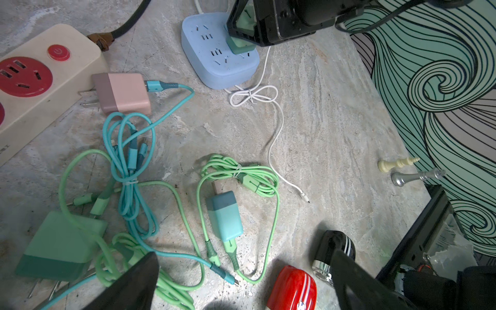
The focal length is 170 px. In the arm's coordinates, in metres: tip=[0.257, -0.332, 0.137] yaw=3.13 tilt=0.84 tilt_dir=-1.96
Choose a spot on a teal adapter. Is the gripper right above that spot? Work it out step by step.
Teal adapter: pixel (225, 217)
Going straight down, the gripper lands at: (206, 235)
Gap right in the image ≈ 0.014 m
Gap up in the image ≈ 0.018 m
Image right, in the arm's axes = (cos(yaw), sin(yaw)) = (cos(3.13), sin(3.13)) = (-1.000, 0.012)
Image up, in the arm's axes = (-sin(yaw), cos(yaw)) = (-0.012, -1.000)
Move = gap right · image right + gap up · image up = 0.014 · (-1.000, 0.012) + 0.018 · (-0.012, -1.000) = (-0.014, -0.018) m
Target = tip + move = (0.257, -0.332) + (-0.014, -0.018) = (0.243, -0.350) m
Distance to move = √((-0.014)² + (-0.018)²) = 0.023 m
Lined up (within 0.02 m)? 0.023 ≥ 0.02, so no
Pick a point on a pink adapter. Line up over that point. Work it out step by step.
Pink adapter: pixel (123, 92)
Going straight down, the gripper lands at: (206, 235)
Gap right in the image ≈ -0.100 m
Gap up in the image ≈ 0.139 m
Image right, in the arm's axes = (cos(yaw), sin(yaw)) = (cos(3.13), sin(3.13)) = (-1.000, 0.012)
Image up, in the arm's axes = (-sin(yaw), cos(yaw)) = (-0.012, -1.000)
Move = gap right · image right + gap up · image up = -0.100 · (-1.000, 0.012) + 0.139 · (-0.012, -1.000) = (0.098, -0.140) m
Target = tip + move = (0.257, -0.332) + (0.098, -0.140) = (0.355, -0.472) m
Distance to move = √(0.098² + (-0.140)²) = 0.171 m
Lined up to begin with (within 0.02 m)? 0.171 ≥ 0.02, so no
